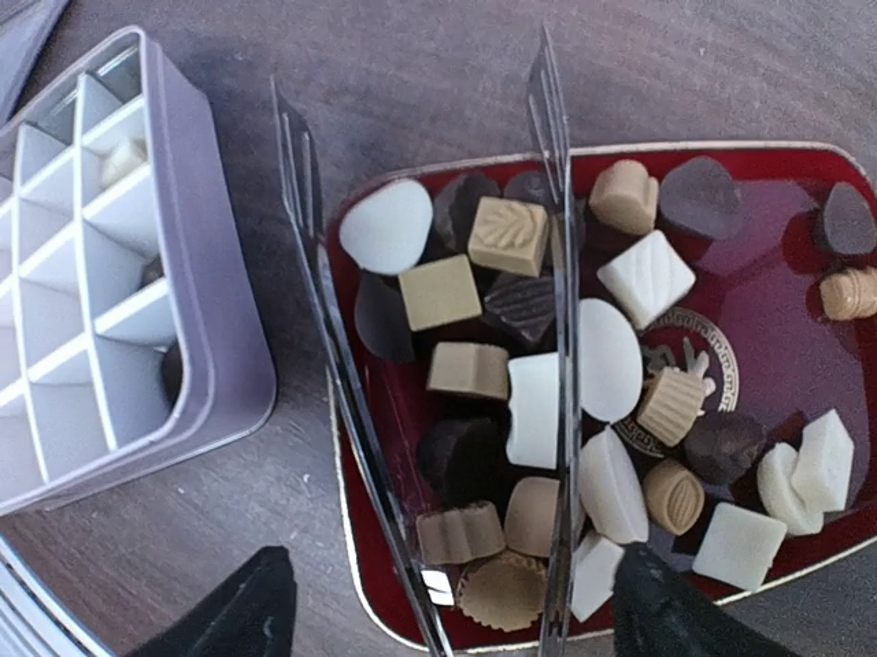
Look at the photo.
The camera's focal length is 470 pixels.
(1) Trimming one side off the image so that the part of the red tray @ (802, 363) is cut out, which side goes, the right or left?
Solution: Right
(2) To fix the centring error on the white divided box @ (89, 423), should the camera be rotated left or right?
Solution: Left
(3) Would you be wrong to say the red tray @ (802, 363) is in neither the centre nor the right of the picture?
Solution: Yes
